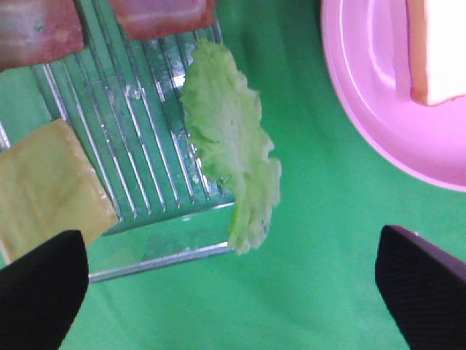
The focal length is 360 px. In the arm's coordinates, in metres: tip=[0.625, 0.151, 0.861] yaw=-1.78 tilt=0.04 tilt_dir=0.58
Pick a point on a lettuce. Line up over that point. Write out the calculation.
Lettuce: pixel (245, 173)
Where the gripper would land: (234, 141)
Error right in the image: about 0.005 m
Error up in the image: about 0.009 m (measured parallel to the ground, though from here the point appears below the landing spot)
Image right, in the arm's axes = (cos(yaw), sin(yaw)) = (cos(-1.78), sin(-1.78)) = (-0.208, -0.978)
Image up, in the arm's axes = (-sin(yaw), cos(yaw)) = (0.978, -0.208)
Move = error right * image right + error up * image up = 0.005 * (-0.208, -0.978) + 0.009 * (0.978, -0.208) = (0.008, -0.007) m
New position = tip + move = (0.625, 0.151) + (0.008, -0.007) = (0.633, 0.144) m
Distance to move = sqrt(0.008^2 + (-0.007)^2) = 0.011 m
Lined up before moving (within 0.02 m)? 0.011 < 0.02, so yes
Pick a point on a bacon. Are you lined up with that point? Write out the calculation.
Bacon: pixel (146, 20)
Where the gripper would land: (234, 141)
Error right in the image: about -0.055 m
Error up in the image: about 0.076 m
Image right, in the arm's axes = (cos(yaw), sin(yaw)) = (cos(-1.78), sin(-1.78)) = (-0.208, -0.978)
Image up, in the arm's axes = (-sin(yaw), cos(yaw)) = (0.978, -0.208)
Move = error right * image right + error up * image up = -0.055 * (-0.208, -0.978) + 0.076 * (0.978, -0.208) = (0.086, 0.038) m
New position = tip + move = (0.625, 0.151) + (0.086, 0.038) = (0.711, 0.189) m
Distance to move = sqrt(0.086^2 + 0.038^2) = 0.094 m
Lined up (within 0.02 m)? 0.094 >= 0.02, so no
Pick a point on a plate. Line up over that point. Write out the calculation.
Plate: pixel (421, 138)
Where the gripper would land: (234, 141)
Error right in the image: about 0.119 m
Error up in the image: about 0.010 m
Image right, in the arm's axes = (cos(yaw), sin(yaw)) = (cos(-1.78), sin(-1.78)) = (-0.208, -0.978)
Image up, in the arm's axes = (-sin(yaw), cos(yaw)) = (0.978, -0.208)
Move = error right * image right + error up * image up = 0.119 * (-0.208, -0.978) + 0.010 * (0.978, -0.208) = (-0.015, -0.118) m
New position = tip + move = (0.625, 0.151) + (-0.015, -0.118) = (0.610, 0.033) m
Distance to move = sqrt((-0.015)^2 + (-0.118)^2) = 0.119 m
Lined up before moving (within 0.02 m)? 0.119 >= 0.02, so no
